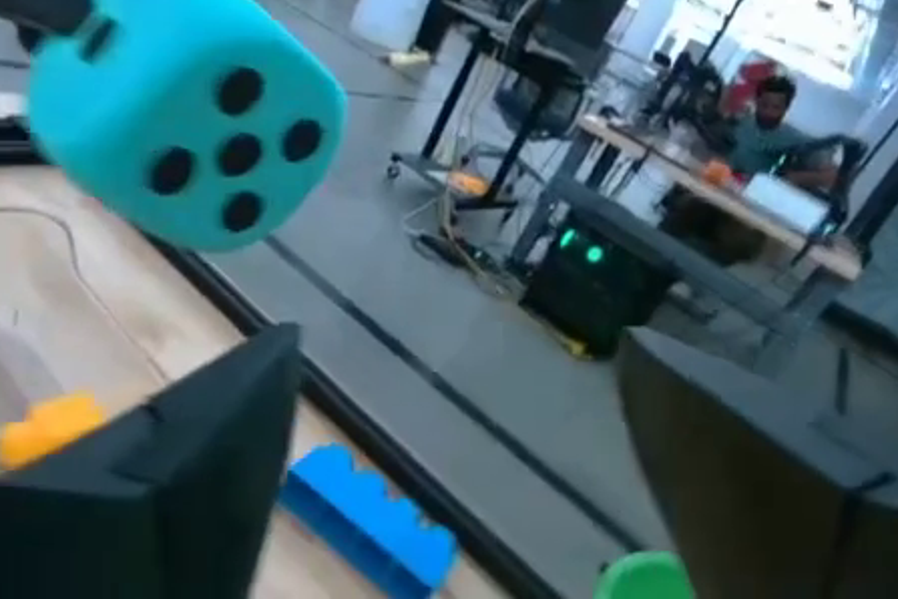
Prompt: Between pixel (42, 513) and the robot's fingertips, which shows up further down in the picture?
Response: pixel (42, 513)

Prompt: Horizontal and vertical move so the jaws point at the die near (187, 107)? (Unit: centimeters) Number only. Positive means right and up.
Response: [-7.7, 2.2]

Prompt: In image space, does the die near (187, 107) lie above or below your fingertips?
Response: above

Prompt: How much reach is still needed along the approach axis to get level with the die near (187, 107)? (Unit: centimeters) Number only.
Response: 10.9

